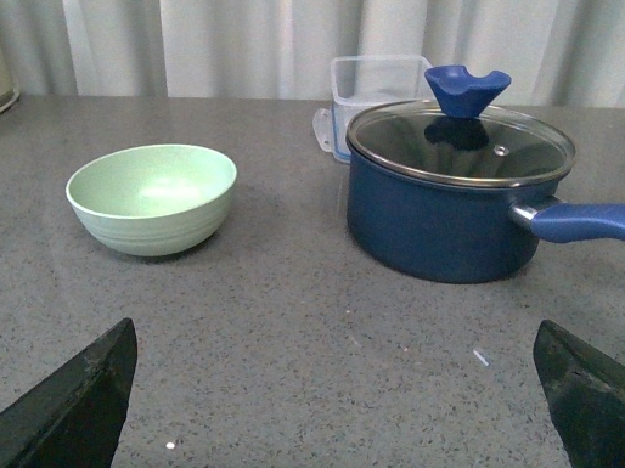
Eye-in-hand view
Compared with the jaws, the dark navy pot at pixel (459, 195) is off to the right.
For the fingertips to be even with the dark navy pot at pixel (459, 195), the arm must advance 21.0 cm.
